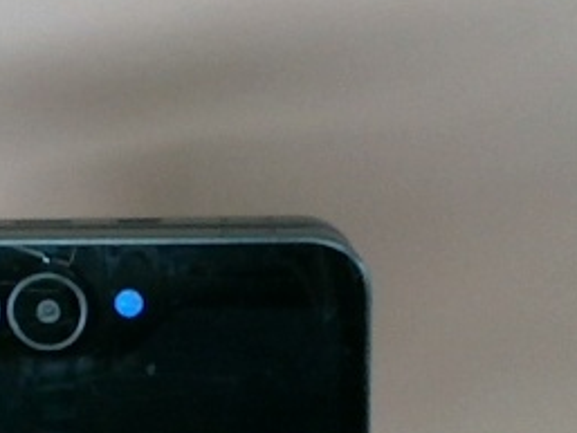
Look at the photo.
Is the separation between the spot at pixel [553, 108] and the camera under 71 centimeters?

Yes.

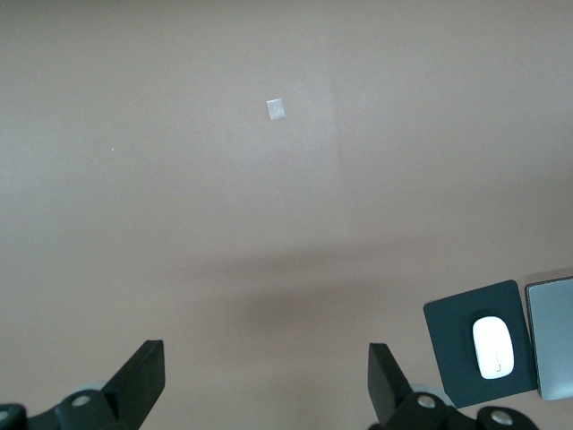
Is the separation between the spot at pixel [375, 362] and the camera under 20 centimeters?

Yes.

